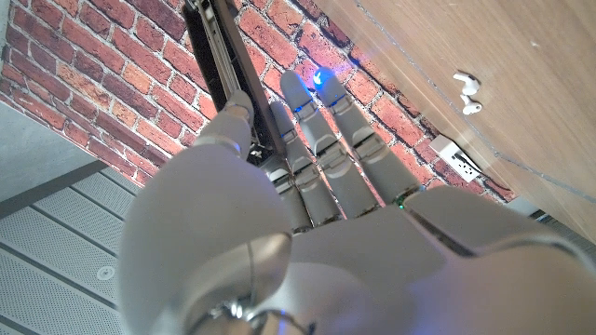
[INFO] camera range to the surface at 149,60 (cm): 64.2
[INFO] the surface at 465,16 depth value (cm): 17.2
[INFO] lens-to-surface at 439,154 distance (cm): 60.1
[INFO] closer to camera (the surface at 328,66 vs the surface at 519,176): surface at 519,176
[INFO] the surface at 178,111 depth from viewpoint (cm): 69.7
[INFO] the surface at 462,98 depth (from camera) (cm): 28.7
[INFO] spatial distance the surface at 328,66 to the surface at 149,60 (cm): 54.8
